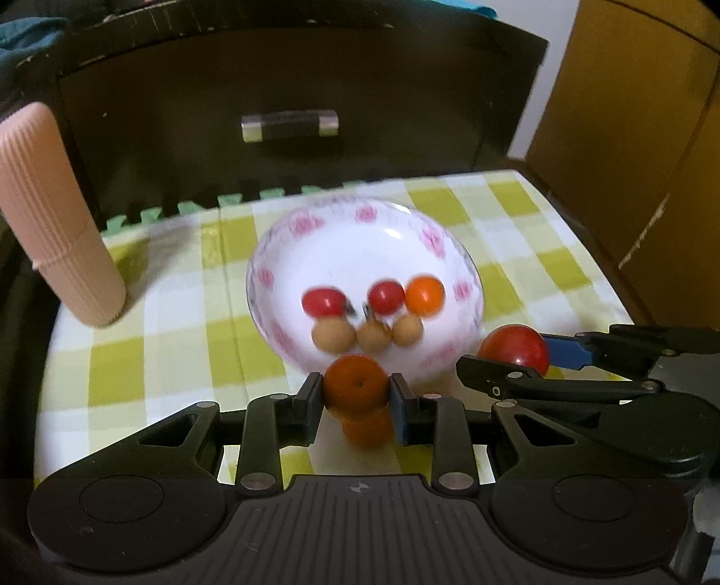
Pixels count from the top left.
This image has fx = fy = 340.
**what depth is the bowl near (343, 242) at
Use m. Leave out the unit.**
0.293

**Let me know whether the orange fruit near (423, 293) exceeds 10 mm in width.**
yes

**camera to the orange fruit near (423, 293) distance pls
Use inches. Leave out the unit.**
9.7

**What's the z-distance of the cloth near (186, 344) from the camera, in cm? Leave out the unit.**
23.3

